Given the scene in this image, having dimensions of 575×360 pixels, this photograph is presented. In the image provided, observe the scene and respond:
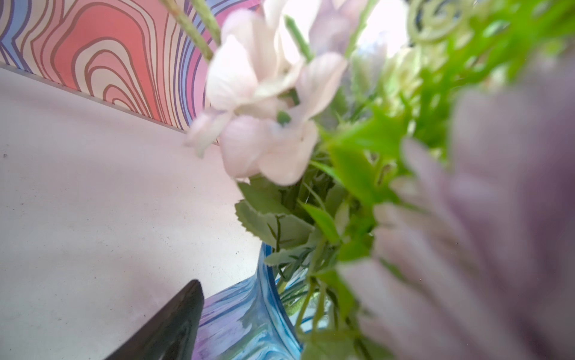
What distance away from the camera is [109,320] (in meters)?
0.214

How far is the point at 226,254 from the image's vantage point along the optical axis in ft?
1.187

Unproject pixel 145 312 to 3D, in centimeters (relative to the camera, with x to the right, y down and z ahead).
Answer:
(-17.1, 15.0, 23.8)

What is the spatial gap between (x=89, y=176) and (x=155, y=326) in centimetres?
33.7

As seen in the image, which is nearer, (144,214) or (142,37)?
(144,214)

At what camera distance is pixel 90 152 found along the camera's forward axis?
0.312 metres

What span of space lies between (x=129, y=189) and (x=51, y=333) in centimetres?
17.9

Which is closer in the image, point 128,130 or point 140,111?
point 128,130

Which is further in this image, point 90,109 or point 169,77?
point 169,77

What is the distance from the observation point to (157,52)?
1.322 feet

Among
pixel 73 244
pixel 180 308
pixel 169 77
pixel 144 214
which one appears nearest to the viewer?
pixel 180 308

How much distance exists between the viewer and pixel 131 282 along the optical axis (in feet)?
0.806

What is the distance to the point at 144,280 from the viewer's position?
0.256 m

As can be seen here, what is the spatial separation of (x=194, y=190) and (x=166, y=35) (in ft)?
0.945

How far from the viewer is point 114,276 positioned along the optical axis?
0.783 ft

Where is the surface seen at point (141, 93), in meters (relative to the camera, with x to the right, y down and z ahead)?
(-0.323, -0.170, 0.437)

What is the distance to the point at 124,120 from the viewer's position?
0.398 meters

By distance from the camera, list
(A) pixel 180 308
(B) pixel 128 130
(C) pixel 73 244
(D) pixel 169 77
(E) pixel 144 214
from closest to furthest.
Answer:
(A) pixel 180 308
(C) pixel 73 244
(E) pixel 144 214
(B) pixel 128 130
(D) pixel 169 77

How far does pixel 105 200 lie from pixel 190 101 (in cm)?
29.3

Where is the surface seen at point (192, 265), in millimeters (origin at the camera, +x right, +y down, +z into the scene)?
(-149, 127, 308)

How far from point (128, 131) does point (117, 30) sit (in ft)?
0.542

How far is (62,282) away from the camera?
0.208m

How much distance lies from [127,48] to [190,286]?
479 millimetres
